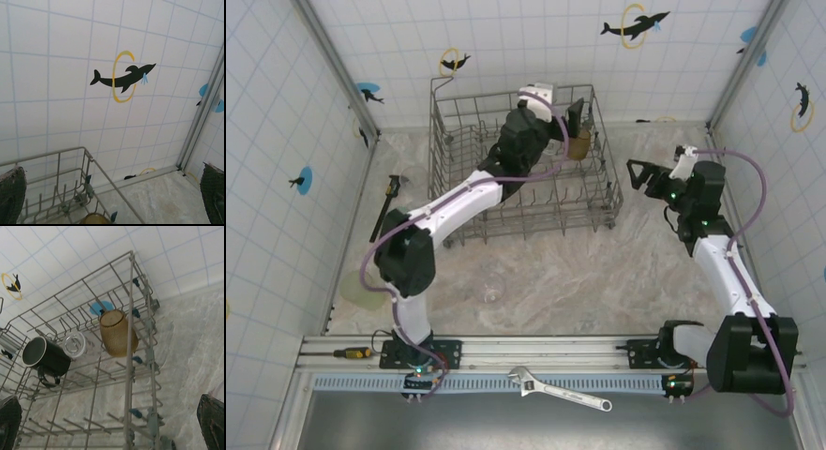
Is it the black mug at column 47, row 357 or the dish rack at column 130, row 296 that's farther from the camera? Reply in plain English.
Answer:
In terms of distance to the camera, between the black mug at column 47, row 357 and the dish rack at column 130, row 296 the larger belongs to the black mug.
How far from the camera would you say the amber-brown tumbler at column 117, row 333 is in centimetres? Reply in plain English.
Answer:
Looking through the camera, the amber-brown tumbler at column 117, row 333 is about 34.0 centimeters away.
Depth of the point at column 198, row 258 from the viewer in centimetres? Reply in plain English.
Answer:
The point at column 198, row 258 has a depth from the camera of 42.9 centimeters.
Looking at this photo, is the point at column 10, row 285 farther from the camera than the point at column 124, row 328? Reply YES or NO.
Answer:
YES.
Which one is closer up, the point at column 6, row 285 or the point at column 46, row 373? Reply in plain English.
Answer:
Between the point at column 46, row 373 and the point at column 6, row 285, the nearer to the camera turns out to be the point at column 46, row 373.
